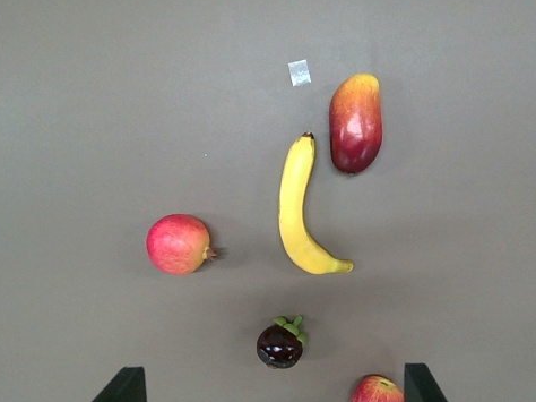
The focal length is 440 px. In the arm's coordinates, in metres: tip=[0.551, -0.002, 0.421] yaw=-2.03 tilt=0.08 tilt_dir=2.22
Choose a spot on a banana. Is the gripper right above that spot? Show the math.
Banana: pixel (292, 208)
Where the gripper would land: (310, 204)
Offset right in the image ≈ -0.021 m
Offset up in the image ≈ 0.001 m
Image right, in the arm's axes = (cos(yaw), sin(yaw)) = (cos(-2.03), sin(-2.03)) = (-0.443, -0.896)
Image up, in the arm's axes = (-sin(yaw), cos(yaw)) = (0.896, -0.443)
Move = offset right · image right + offset up · image up = -0.021 · (-0.443, -0.896) + 0.001 · (0.896, -0.443) = (0.010, 0.018) m
New position = tip + move = (0.551, -0.002) + (0.010, 0.018) = (0.561, 0.016) m
Distance to move = √(0.010² + 0.018²) = 0.021 m
Lined up (within 0.02 m)? 0.021 ≥ 0.02, so no
